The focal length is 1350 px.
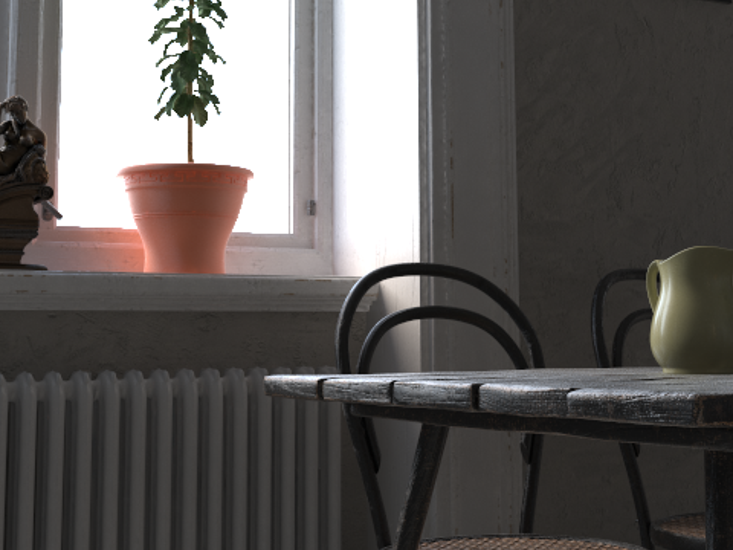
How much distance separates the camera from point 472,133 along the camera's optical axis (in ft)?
8.74

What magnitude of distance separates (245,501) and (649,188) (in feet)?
3.59

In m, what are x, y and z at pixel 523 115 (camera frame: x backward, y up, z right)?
(-2.76, 0.33, 0.32)

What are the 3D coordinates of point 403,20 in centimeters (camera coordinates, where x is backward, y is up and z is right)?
(-269, 51, 8)

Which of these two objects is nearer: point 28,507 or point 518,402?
point 518,402

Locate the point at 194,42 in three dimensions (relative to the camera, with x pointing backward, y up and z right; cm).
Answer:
(-267, 46, -34)

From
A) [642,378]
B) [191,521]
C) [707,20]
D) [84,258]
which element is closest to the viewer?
[642,378]

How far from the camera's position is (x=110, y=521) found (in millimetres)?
2423

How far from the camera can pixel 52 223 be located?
8.80 ft

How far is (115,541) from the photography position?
2.43 metres

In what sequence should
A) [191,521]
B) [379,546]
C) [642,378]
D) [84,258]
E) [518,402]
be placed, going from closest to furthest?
[518,402] → [642,378] → [379,546] → [191,521] → [84,258]

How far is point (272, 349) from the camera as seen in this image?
270 centimetres

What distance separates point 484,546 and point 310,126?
1.09 m

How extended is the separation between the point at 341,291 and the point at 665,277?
0.98 meters

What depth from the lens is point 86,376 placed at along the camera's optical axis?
2.42 meters

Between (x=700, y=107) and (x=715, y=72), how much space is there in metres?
0.10

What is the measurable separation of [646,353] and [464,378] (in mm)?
1250

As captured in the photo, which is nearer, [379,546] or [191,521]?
[379,546]

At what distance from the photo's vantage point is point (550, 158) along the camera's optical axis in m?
2.79

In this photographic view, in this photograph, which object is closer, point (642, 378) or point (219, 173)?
point (642, 378)

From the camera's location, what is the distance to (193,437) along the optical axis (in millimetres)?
2501

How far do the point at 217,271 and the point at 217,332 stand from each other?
0.39 ft

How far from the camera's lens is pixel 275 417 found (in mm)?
2629
